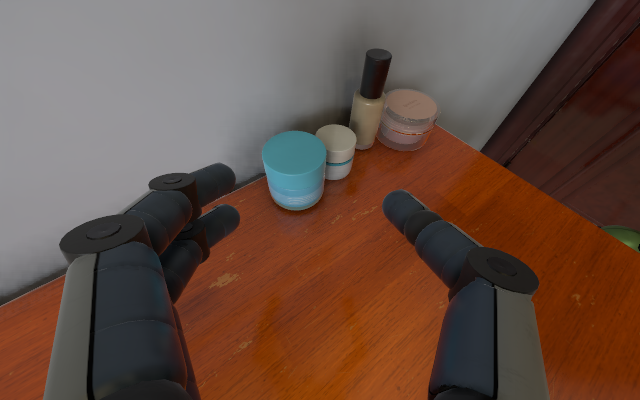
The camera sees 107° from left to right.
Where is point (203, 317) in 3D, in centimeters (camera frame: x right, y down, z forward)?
(-9.3, 9.4, 19.1)

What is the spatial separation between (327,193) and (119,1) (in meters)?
0.207

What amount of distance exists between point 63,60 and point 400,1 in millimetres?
286

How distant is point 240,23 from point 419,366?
0.932 feet

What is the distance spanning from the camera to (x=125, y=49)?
0.147 metres

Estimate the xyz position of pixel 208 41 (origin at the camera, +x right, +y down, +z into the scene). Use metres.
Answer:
(-0.079, -0.113, 0.171)

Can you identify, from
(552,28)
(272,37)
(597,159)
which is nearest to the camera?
(272,37)

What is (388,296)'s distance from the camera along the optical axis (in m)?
0.205

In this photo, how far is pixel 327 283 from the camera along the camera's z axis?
0.688ft

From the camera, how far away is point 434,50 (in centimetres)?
34.5

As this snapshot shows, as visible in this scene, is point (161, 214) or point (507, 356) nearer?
point (507, 356)

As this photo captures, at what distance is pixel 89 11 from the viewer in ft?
0.423

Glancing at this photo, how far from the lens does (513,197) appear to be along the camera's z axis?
273 millimetres

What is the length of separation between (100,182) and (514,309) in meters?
0.262

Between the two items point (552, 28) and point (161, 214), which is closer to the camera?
point (161, 214)

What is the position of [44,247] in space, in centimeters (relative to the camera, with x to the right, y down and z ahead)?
(-22.7, 3.9, 19.8)

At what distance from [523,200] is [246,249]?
0.306 meters

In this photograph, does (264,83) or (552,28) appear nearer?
(264,83)

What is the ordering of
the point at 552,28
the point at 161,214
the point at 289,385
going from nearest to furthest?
the point at 161,214
the point at 289,385
the point at 552,28

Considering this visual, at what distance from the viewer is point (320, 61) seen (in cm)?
24.0

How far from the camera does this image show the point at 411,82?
1.196ft

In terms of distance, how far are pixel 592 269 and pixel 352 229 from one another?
227 millimetres

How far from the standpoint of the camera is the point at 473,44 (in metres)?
0.401
